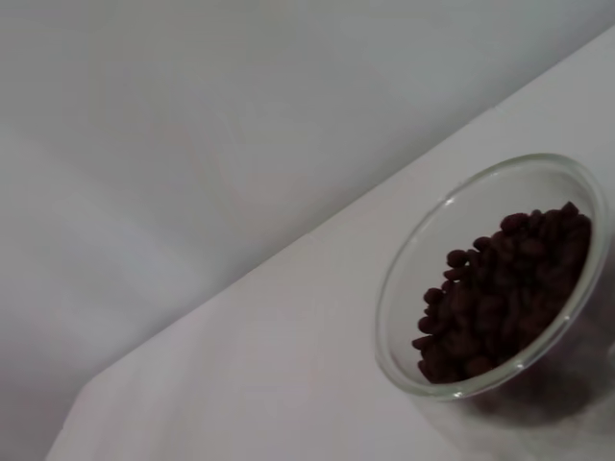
Question: How far from the camera would you say the surface at (330, 291) is? Answer in inches. Digits only.
Answer: 16.0

Question: Need depth of the surface at (260, 373) from the camera. Answer in inches. Digits only.
Answer: 16.5

Question: Which of the two, the surface at (372, 206) or the surface at (150, 435), is further from the camera?
Answer: surface at (150, 435)

Question: I'd like the distance from the camera to the surface at (464, 272). Answer in inches. Digits only.
Answer: 7.9

Question: The surface at (464, 272) and the surface at (150, 435): distance? Answer in inches. Digits only.
Answer: 16.3

